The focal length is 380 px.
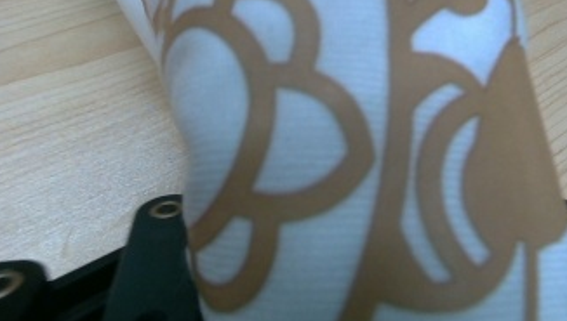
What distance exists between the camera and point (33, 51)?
5.04 inches

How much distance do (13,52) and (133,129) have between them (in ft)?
0.159

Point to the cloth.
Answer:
(305, 131)

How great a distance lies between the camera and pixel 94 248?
0.106m

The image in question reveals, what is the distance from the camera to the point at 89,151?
0.117m

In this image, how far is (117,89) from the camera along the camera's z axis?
12.6 centimetres

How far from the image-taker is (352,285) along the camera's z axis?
4.6 centimetres

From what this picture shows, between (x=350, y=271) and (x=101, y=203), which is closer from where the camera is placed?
(x=350, y=271)

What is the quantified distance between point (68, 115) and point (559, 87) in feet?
0.627

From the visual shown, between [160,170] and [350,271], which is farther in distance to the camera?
[160,170]

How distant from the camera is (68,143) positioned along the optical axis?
0.117 meters

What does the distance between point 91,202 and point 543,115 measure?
6.65 inches

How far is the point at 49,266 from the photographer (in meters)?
0.103

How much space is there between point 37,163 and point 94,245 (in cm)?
3.1

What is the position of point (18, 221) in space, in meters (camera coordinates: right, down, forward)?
(-0.071, 0.016, 0.107)

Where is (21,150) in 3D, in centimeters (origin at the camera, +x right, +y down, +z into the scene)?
(-7.6, -0.3, 11.4)

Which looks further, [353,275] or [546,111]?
[546,111]

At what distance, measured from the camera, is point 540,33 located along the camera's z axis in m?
0.168
